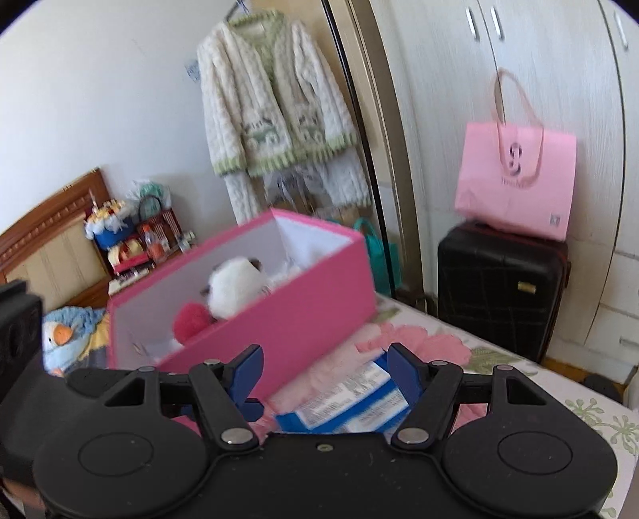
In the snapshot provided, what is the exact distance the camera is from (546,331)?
23.90 inches

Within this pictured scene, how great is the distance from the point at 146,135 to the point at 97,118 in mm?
313

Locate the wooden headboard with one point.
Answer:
(48, 248)

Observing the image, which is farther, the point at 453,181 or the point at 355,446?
the point at 453,181

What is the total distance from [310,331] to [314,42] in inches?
44.13

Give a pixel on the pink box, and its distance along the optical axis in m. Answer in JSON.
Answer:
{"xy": [300, 311], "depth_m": 0.271}

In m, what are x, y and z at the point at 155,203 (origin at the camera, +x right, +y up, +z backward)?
(-0.823, 0.392, -1.268)

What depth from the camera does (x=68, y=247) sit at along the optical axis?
1.030 meters

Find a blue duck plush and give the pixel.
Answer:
(64, 331)

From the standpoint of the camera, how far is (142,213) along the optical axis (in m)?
1.240

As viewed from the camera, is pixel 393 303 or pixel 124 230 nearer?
pixel 393 303

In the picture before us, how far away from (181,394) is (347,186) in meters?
1.237

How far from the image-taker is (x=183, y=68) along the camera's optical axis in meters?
1.130

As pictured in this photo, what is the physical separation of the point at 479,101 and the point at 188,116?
4.450ft

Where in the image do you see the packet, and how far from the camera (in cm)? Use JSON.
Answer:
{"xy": [352, 403], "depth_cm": 24.2}

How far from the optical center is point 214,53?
746mm

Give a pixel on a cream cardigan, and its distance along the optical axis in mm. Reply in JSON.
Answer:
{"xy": [276, 120], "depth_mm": 917}

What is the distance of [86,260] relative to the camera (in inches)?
43.30

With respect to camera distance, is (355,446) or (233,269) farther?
(233,269)

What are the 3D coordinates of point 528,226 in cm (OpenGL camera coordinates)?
(48.2, 13.5, -57.4)

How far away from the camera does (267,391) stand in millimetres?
277

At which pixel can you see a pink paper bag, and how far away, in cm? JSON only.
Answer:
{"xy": [515, 184], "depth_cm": 57.7}

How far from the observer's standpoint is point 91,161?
107.5cm
